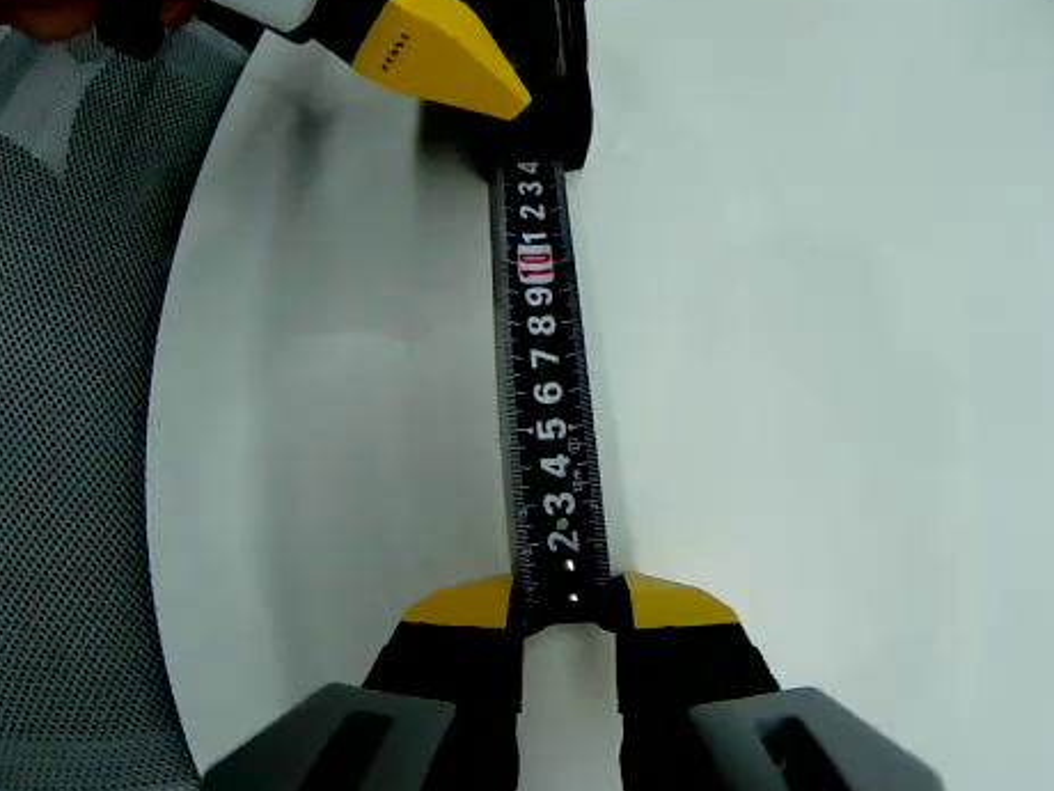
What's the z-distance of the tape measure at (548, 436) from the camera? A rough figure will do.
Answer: 12 centimetres.
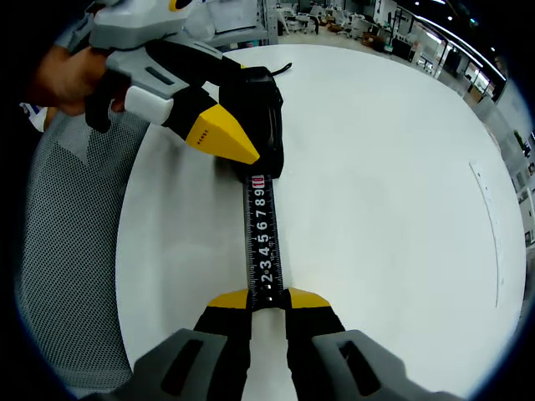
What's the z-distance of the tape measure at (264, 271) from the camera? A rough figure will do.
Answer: 12 centimetres.
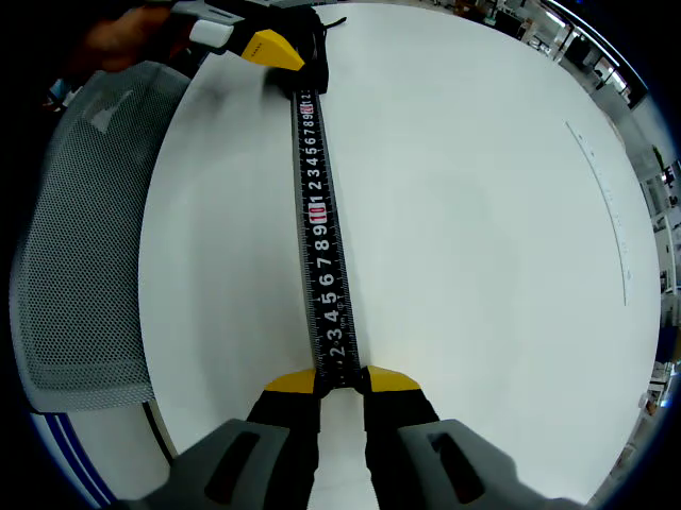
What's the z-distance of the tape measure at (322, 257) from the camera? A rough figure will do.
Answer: 12 centimetres.
